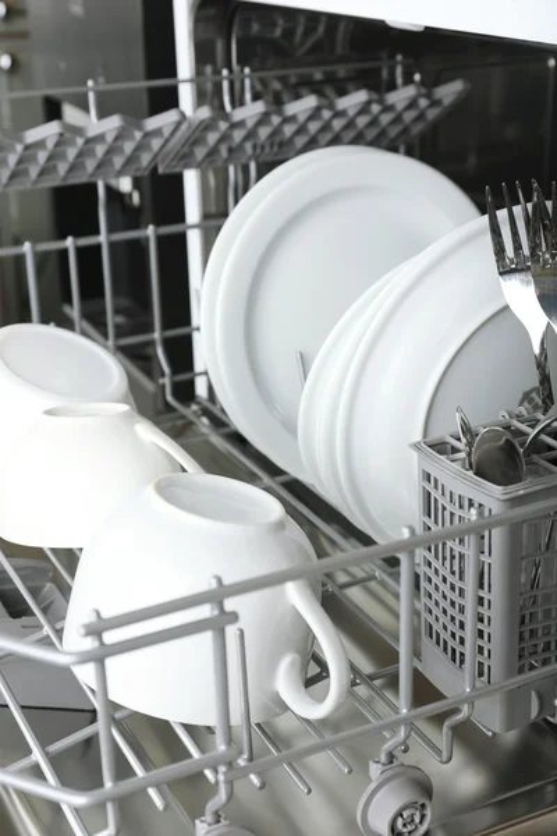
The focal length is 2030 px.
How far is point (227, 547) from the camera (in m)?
1.040
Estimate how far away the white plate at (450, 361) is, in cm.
121.7
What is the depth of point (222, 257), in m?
1.420
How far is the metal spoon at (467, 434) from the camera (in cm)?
108.6
